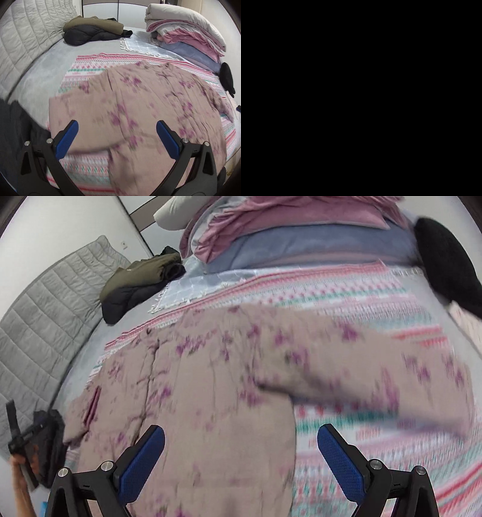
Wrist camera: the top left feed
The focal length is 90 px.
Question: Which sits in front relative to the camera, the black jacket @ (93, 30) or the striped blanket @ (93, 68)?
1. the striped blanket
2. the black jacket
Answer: 1. the striped blanket

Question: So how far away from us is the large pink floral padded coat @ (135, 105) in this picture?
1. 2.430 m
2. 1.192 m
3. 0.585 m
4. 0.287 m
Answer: 4. 0.287 m

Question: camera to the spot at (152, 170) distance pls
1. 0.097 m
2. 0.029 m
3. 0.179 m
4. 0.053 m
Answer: 3. 0.179 m

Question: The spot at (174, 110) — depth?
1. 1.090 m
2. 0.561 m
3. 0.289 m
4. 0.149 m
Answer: 3. 0.289 m

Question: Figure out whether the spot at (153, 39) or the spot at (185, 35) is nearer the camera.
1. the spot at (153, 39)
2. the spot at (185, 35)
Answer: 2. the spot at (185, 35)

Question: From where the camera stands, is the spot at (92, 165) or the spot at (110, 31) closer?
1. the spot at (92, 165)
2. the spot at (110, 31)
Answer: 1. the spot at (92, 165)

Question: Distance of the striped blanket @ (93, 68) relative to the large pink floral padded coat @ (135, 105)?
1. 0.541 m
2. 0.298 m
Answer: 2. 0.298 m

